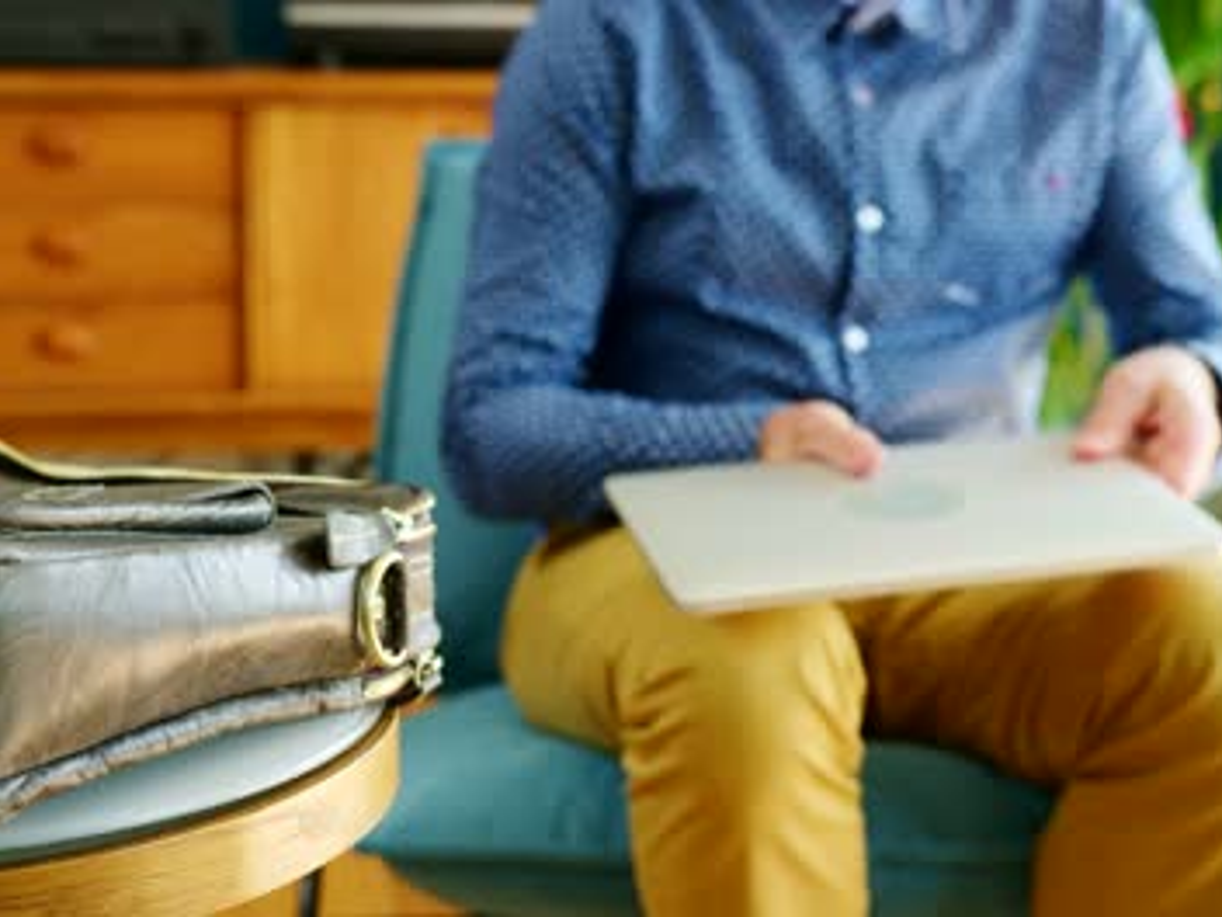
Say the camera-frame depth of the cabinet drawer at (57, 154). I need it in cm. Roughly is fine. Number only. 376
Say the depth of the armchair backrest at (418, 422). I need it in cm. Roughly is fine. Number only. 242
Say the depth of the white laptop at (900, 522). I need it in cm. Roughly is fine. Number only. 194
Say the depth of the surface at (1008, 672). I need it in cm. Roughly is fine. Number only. 201
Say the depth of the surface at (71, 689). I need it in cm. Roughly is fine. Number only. 157
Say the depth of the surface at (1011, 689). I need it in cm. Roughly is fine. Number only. 202
